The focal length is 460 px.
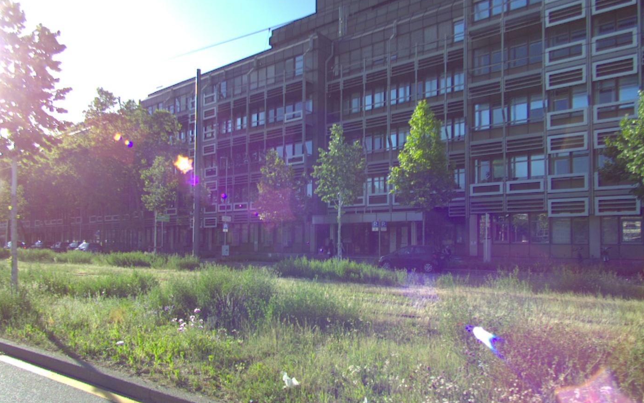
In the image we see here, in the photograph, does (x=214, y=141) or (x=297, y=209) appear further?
(x=214, y=141)

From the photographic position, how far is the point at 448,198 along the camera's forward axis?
29074mm

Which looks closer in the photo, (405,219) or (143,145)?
(405,219)

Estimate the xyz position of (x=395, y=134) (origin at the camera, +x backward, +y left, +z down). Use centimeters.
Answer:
(-4206, -647, -579)

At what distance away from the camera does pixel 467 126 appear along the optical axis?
1359 inches

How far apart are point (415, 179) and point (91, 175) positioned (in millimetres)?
34148

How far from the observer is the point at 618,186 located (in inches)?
1141

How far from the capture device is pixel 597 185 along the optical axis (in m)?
29.6

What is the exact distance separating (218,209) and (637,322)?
45891mm

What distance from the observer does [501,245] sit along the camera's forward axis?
33.5 metres

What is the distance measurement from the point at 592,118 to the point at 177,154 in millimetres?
39283

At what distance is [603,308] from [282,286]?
5856 millimetres

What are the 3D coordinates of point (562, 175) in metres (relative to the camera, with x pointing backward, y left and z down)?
(-30.74, -15.17, -1.54)

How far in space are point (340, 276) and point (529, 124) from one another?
2362 centimetres

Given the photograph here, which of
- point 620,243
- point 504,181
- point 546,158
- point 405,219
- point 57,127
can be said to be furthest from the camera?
point 504,181

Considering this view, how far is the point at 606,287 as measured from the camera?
13.1 meters

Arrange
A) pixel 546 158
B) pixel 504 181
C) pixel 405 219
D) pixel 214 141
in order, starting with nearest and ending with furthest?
pixel 546 158, pixel 405 219, pixel 504 181, pixel 214 141

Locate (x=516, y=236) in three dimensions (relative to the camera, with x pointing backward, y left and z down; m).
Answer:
(-33.34, -13.47, 2.42)

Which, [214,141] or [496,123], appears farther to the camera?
[214,141]

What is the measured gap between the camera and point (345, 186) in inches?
734

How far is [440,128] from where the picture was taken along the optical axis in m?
29.2

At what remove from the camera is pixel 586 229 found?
30748mm

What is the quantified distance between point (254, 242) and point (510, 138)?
86.9ft
